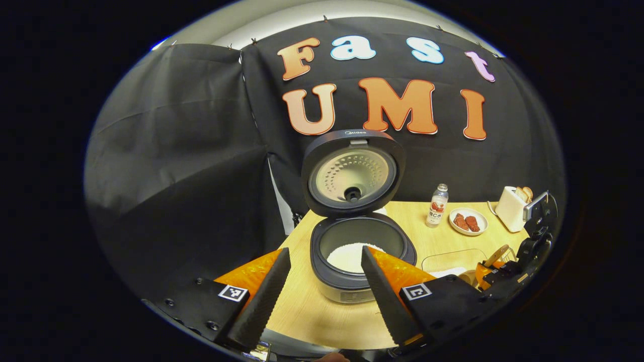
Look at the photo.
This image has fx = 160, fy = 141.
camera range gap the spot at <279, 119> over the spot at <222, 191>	0.201 m
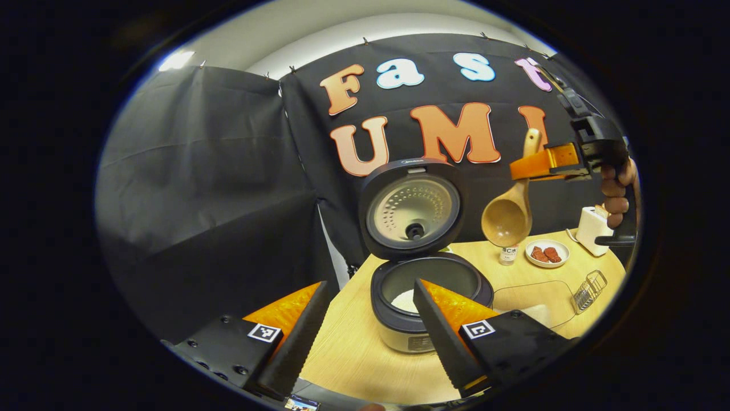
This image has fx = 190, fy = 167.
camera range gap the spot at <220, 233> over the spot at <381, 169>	0.242 m
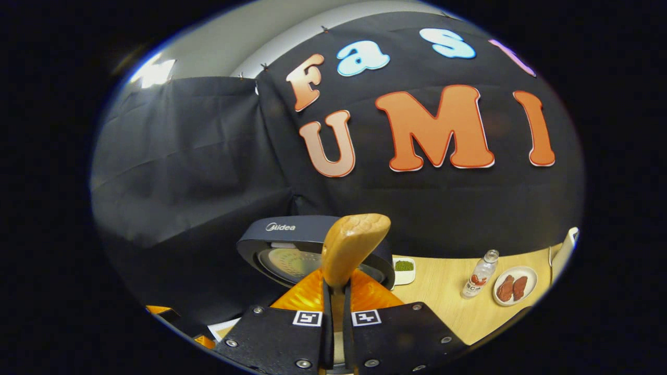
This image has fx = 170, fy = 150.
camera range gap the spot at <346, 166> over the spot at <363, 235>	0.565 m
